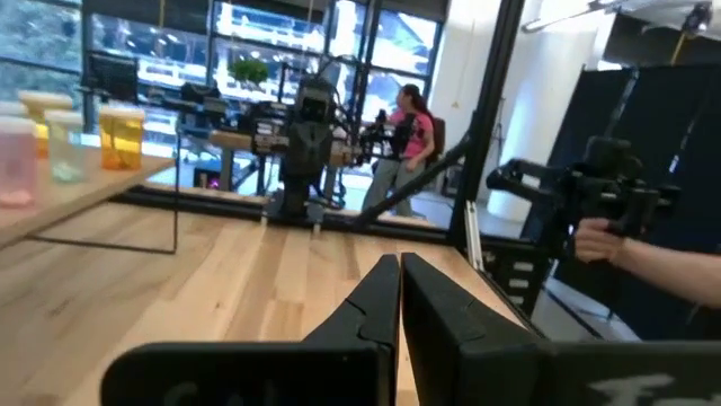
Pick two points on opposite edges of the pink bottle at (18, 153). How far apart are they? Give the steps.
Actual span ≈ 6.3 cm
Opposite edges: (18, 118), (18, 206)
Span in pixels = 206 - 118 = 88 px
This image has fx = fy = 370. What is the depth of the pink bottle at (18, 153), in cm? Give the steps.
Distance from the camera = focal length * actual span / span in pixels = 370 * 6.3 / 88 = 26.5 cm
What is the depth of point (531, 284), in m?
0.85
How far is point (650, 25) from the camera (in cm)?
358.3
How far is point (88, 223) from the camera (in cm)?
60.0
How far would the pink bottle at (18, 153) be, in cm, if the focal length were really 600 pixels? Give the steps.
Distance from the camera = focal length * actual span / span in pixels = 600 * 6.3 / 88 = 43.0 cm
